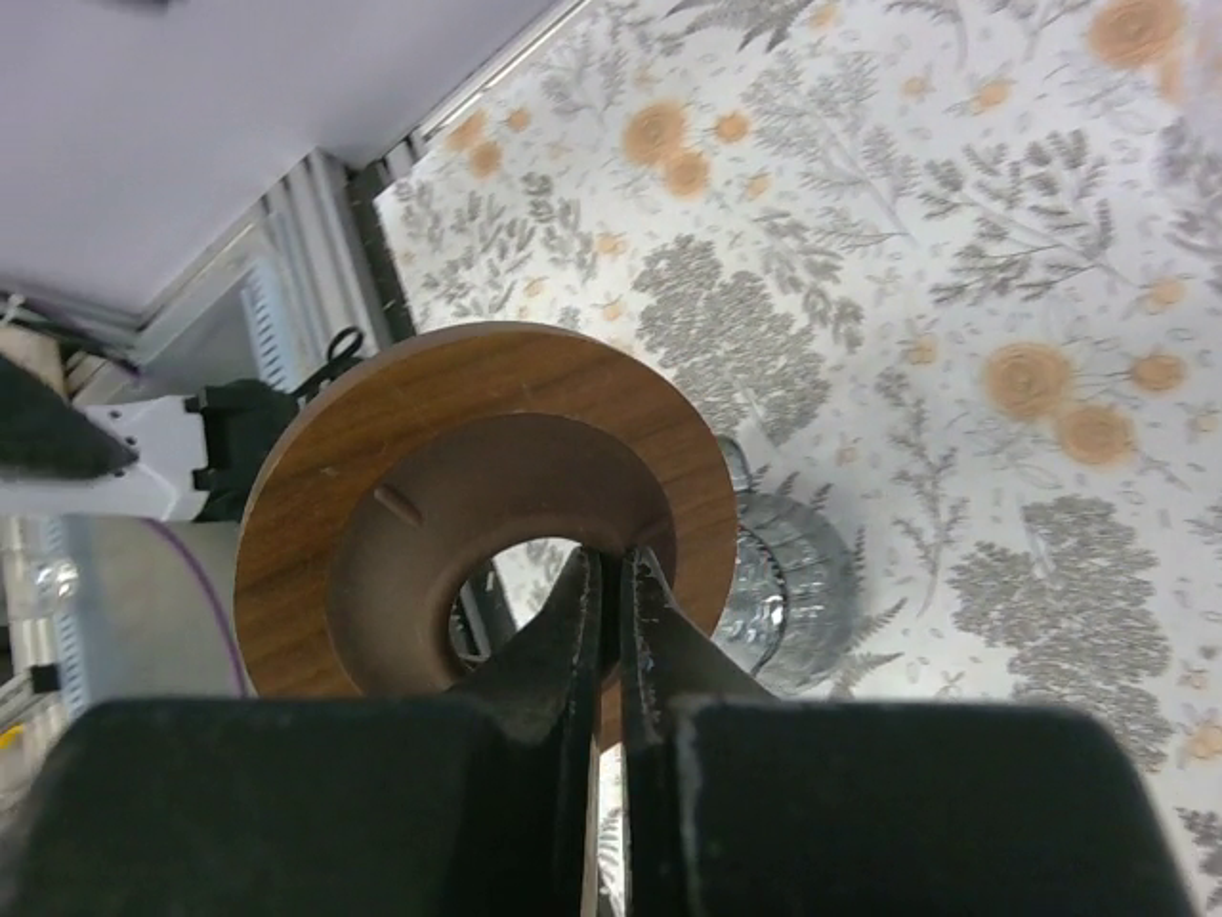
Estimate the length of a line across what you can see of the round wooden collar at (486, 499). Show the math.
Real size ≈ 9.1 cm
Edges: (240, 554), (719, 449)
Size in pixels = √((719 - 240)² + (554 - 449)²) = 490 px
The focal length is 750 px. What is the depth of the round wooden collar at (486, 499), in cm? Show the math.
Depth = focal length × real size / size in pixels = 750 × 9.1 / 490 = 13.9 cm
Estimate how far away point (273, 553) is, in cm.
13.1
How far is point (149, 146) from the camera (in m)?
0.596
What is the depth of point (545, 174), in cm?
53.3
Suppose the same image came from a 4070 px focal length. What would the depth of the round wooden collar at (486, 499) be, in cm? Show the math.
Depth = focal length × real size / size in pixels = 4070 × 9.1 / 490 = 75.6 cm
